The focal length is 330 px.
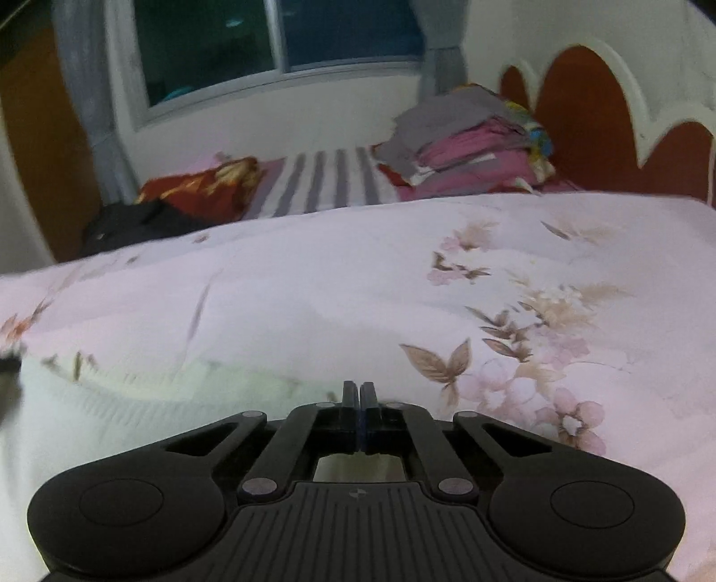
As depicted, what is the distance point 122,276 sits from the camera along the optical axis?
1.079 feet

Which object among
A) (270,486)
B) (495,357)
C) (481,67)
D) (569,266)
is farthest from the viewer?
(481,67)

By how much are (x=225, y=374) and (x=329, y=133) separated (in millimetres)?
1641

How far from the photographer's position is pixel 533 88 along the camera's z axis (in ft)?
3.45

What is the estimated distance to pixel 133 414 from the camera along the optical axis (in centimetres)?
18.9

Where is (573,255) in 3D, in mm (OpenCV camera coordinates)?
(219, -55, 285)

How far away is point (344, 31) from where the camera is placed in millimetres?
1228

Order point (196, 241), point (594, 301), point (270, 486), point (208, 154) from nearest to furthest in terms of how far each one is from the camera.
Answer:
point (270, 486) → point (594, 301) → point (196, 241) → point (208, 154)

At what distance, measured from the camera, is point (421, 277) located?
0.915 ft

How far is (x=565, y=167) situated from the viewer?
0.98m

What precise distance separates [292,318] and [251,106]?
1.65 meters

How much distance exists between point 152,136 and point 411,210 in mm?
1810

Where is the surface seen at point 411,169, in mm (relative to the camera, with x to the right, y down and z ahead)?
(189, -515, 1129)

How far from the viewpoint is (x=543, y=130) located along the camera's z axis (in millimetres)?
965

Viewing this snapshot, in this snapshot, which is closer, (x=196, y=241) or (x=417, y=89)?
(x=196, y=241)

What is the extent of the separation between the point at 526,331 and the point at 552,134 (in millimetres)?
1229

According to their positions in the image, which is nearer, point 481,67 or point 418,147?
point 418,147

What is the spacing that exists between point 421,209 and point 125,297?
349mm

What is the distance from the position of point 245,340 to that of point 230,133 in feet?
5.52

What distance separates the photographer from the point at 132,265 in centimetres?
34.7

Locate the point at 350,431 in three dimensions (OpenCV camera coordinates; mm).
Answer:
(-3, 36, 92)

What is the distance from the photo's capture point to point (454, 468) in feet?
0.20

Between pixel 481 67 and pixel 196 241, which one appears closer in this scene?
pixel 196 241
